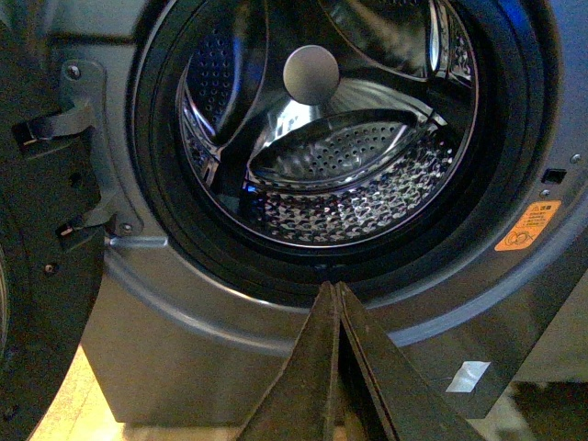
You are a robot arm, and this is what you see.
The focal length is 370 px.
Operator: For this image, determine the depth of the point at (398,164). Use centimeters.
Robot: Around 78.5 cm.
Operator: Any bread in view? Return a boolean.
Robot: False
